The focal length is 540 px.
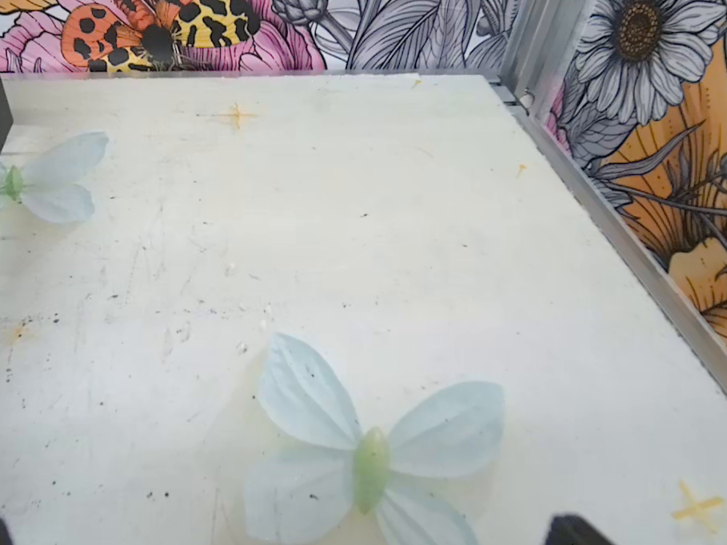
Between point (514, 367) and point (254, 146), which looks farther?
point (254, 146)

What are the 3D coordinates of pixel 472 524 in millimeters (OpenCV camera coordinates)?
(37, 84, 207)

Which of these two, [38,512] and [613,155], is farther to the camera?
[613,155]

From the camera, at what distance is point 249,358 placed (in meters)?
0.23

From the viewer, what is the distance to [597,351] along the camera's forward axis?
273 millimetres

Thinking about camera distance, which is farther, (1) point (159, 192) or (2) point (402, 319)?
(1) point (159, 192)

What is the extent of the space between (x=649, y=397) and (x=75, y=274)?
0.878 ft

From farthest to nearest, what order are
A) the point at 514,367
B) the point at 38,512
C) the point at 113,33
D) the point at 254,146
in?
1. the point at 113,33
2. the point at 254,146
3. the point at 514,367
4. the point at 38,512

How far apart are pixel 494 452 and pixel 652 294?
0.14 meters

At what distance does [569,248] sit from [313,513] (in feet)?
0.66

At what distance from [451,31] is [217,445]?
38.4 centimetres

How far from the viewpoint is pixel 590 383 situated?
259mm

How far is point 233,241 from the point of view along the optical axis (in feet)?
0.91

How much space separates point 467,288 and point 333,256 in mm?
69

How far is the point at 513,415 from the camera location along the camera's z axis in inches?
9.47

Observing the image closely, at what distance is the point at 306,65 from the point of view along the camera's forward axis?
44.8 centimetres

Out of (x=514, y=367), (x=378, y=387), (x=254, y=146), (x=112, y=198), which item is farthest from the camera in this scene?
(x=254, y=146)

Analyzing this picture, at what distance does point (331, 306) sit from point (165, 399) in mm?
87

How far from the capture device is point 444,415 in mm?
234

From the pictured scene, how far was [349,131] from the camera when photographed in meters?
0.36

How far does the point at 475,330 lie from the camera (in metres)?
0.27

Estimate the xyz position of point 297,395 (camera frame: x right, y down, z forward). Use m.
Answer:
(-0.029, 0.048, 0.226)

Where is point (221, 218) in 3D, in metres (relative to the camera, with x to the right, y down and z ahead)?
(-0.080, -0.028, 0.287)
